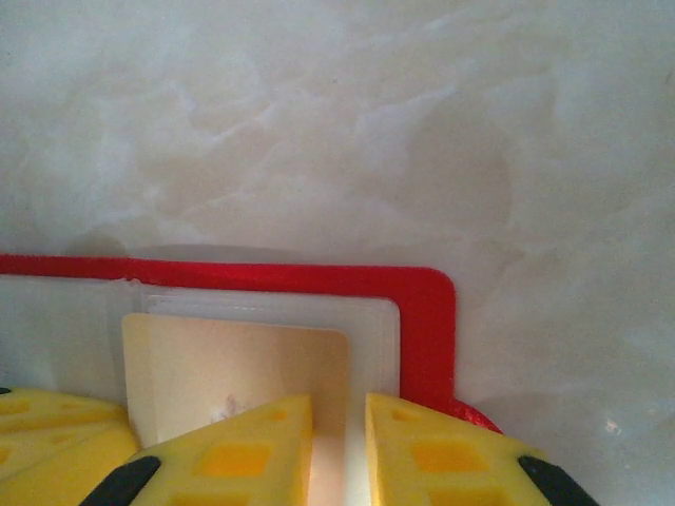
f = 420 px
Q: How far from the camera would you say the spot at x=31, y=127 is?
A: 11.5 cm
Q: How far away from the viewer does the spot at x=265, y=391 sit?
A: 9.7 cm
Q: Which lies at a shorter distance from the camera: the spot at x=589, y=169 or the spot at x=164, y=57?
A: the spot at x=589, y=169
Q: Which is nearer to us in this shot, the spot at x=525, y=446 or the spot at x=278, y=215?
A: the spot at x=525, y=446
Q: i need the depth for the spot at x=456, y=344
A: 8.8 cm
